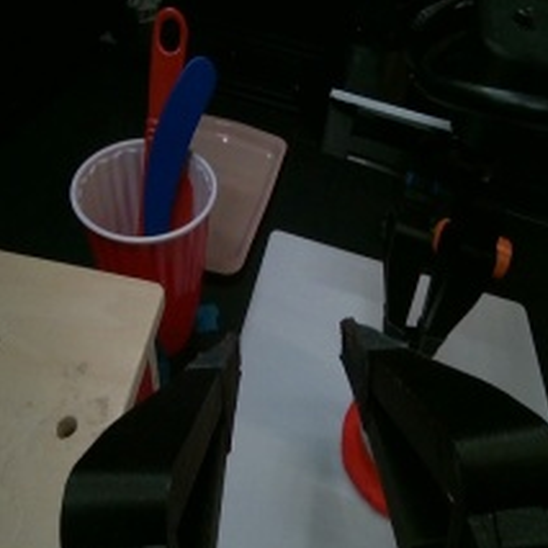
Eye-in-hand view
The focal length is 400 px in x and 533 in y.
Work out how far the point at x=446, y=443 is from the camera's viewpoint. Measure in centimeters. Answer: 7.5 centimetres
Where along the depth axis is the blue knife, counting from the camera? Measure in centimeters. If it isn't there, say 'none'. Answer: 29.3 centimetres
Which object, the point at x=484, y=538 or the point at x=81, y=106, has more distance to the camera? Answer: the point at x=81, y=106
